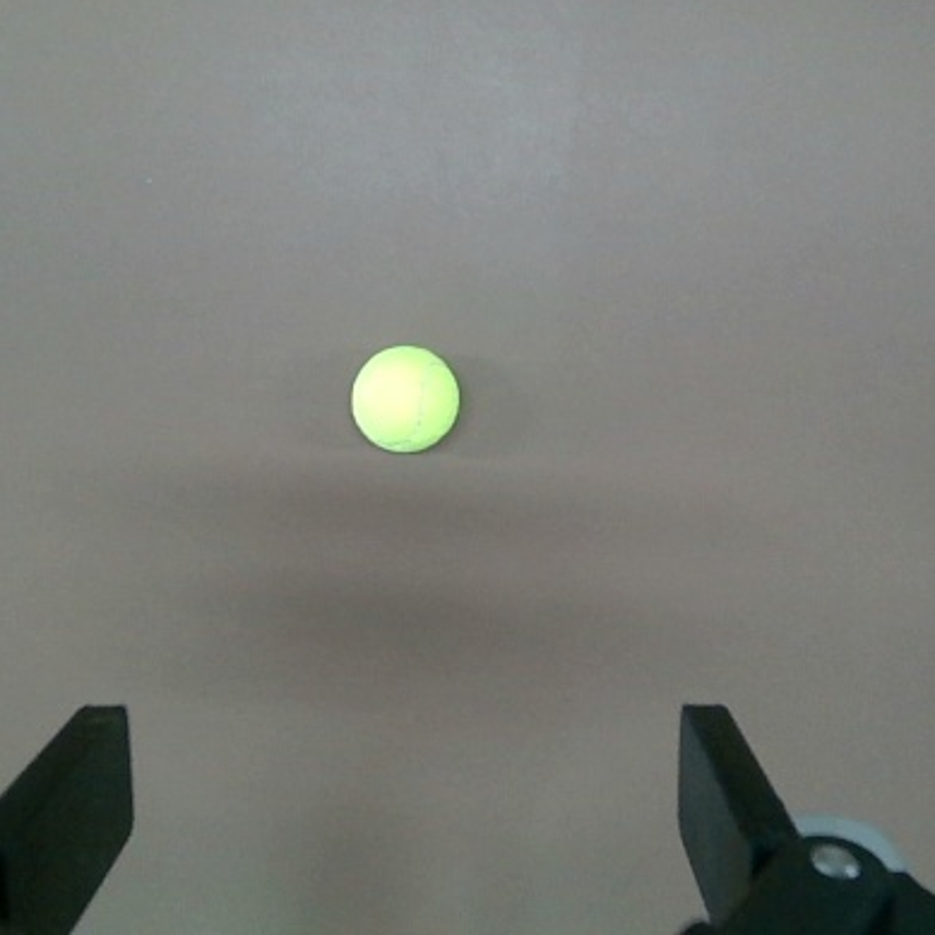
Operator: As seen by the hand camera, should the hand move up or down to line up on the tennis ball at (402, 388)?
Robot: Up.
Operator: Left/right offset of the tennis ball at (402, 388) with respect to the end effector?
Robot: 2.9 cm left.
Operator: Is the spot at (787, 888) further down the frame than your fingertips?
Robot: Yes.
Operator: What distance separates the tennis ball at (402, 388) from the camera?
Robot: Roughly 56.1 cm.
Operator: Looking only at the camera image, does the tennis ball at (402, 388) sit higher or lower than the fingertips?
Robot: Higher.
